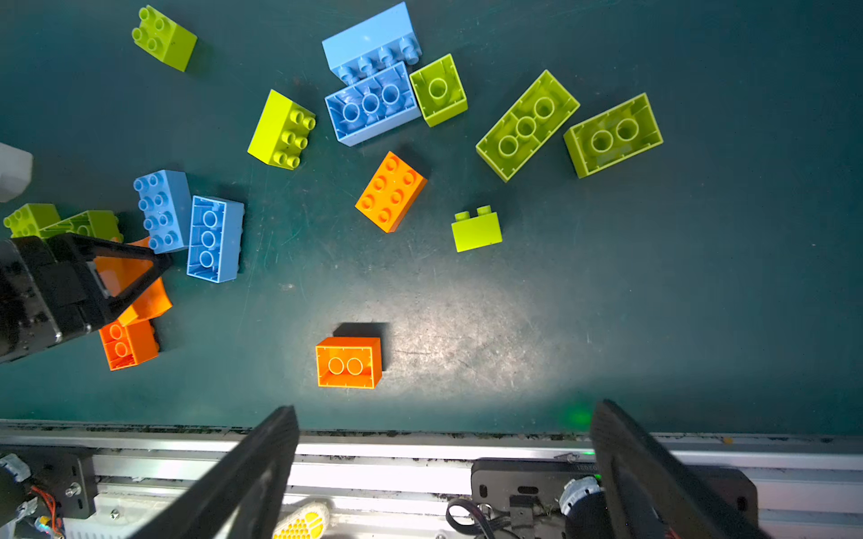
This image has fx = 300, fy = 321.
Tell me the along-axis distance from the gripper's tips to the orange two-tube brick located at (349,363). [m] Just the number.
0.115
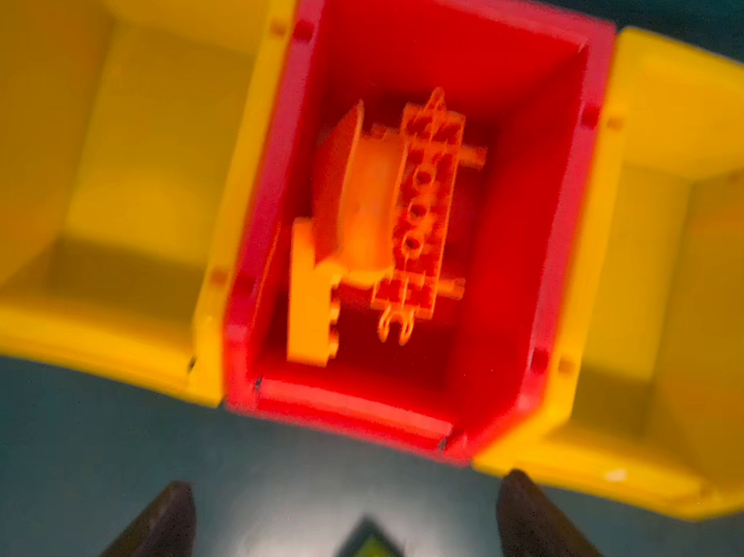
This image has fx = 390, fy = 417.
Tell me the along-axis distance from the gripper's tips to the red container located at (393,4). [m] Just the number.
0.112
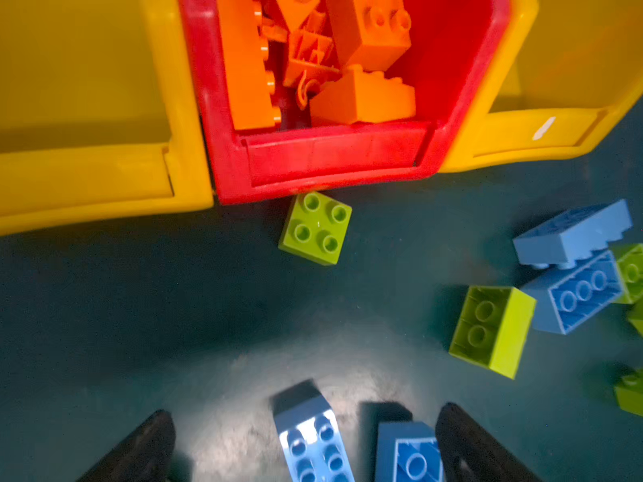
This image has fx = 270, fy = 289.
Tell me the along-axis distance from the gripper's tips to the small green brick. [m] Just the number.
0.077
